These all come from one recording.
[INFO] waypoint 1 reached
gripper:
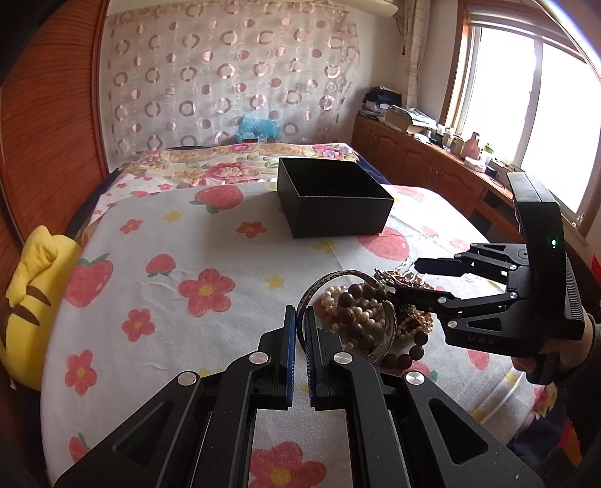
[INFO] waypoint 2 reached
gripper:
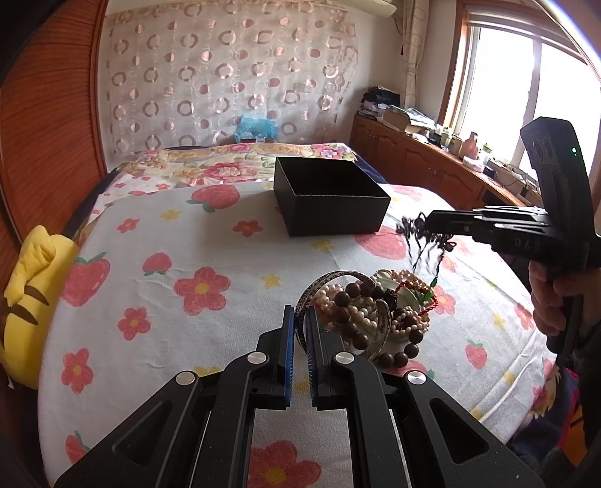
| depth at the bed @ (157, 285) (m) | 0.20 |
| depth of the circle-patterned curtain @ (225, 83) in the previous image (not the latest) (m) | 1.46 |
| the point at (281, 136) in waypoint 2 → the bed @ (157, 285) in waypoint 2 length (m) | 2.08 |
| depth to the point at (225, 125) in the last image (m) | 1.73 |
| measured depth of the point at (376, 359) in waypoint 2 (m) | 0.17 |
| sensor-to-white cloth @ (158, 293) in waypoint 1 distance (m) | 0.19 |
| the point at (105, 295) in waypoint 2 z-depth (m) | 0.17 |
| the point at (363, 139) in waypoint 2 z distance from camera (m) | 1.96 |
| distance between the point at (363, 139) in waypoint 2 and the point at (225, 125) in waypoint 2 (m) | 1.28 |
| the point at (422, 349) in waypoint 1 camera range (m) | 0.17 |
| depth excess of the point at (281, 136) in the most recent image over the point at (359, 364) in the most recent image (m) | 1.87 |
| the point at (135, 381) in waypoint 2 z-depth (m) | 0.12 |
